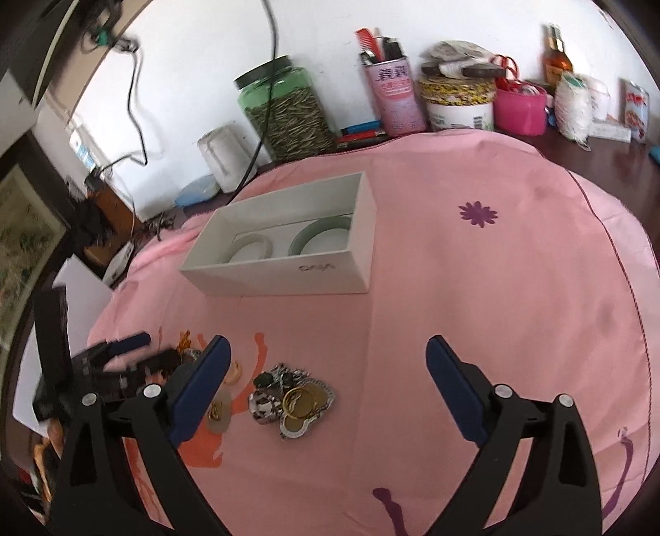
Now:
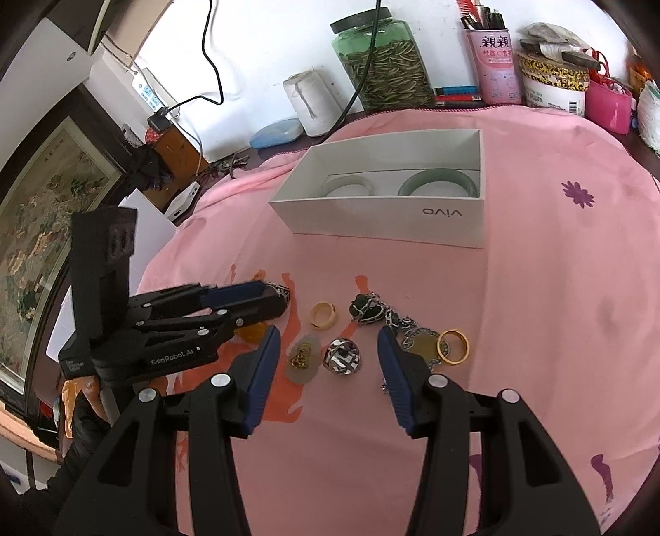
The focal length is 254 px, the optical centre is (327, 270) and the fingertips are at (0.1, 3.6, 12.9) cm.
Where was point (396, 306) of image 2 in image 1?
[288, 360]
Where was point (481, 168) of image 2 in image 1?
[354, 215]
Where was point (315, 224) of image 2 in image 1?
[220, 287]
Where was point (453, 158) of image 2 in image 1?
[343, 204]
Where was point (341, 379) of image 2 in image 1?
[251, 428]
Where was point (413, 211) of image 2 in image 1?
[294, 269]
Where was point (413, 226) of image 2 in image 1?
[299, 282]
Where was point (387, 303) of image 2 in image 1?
[281, 358]
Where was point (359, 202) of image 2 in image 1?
[250, 266]
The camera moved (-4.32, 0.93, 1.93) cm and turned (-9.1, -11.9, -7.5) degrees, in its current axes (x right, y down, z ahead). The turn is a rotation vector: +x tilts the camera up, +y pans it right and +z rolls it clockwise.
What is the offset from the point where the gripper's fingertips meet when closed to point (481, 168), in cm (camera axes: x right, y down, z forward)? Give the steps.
Same point in image 1: (354, 215)
Lens distortion: too large to triangulate
Estimated depth ~ 13.6 cm
Right of the camera ~ 10.2 cm
Down from the camera ~ -6.8 cm
From the fingertips = (right, down, depth) - fingertips = (10.2, -6.8, 13.6) - (0.1, 3.6, 12.9) = (10.1, -10.4, 0.7) cm
Is that point where the fingertips would close? no
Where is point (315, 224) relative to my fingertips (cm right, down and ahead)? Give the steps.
Same point in image 1: (220, 287)
Lens distortion: too large to triangulate
Estimated depth ~ 22.7 cm
Right of the camera = (x - centre x) * depth / focal length = (315 - 327) * 22.7 / 254 = -1.1 cm
Down from the camera = (y - centre y) * depth / focal length = (224 - 270) * 22.7 / 254 = -4.1 cm
From the fingertips = (right, down, depth) - fingertips = (-1.1, -4.1, 22.7) - (0.1, 3.6, 12.9) = (-1.2, -7.7, 9.8) cm
Is that point where the fingertips would close? no
